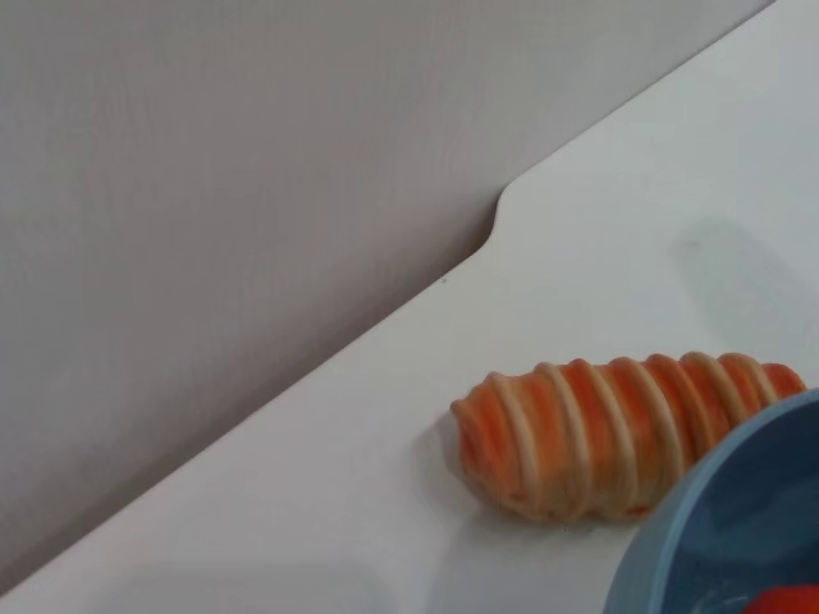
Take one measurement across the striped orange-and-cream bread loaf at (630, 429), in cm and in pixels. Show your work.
True span ≈ 6.3 cm
Edge pixels: (626, 359), (636, 520)
Apparent span = sqrt((636 - 626)^2 + (520 - 359)^2) = 161 px
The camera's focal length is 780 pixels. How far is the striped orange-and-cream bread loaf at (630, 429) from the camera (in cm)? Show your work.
Depth = focal length * true span / apparent span = 780 * 6.3 / 161 = 30.5 cm
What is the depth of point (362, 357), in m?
0.357
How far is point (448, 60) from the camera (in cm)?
34.0
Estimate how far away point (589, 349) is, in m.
0.367
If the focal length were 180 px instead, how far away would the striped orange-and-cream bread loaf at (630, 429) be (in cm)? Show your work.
Depth = focal length * true span / apparent span = 180 * 6.3 / 161 = 7.0 cm
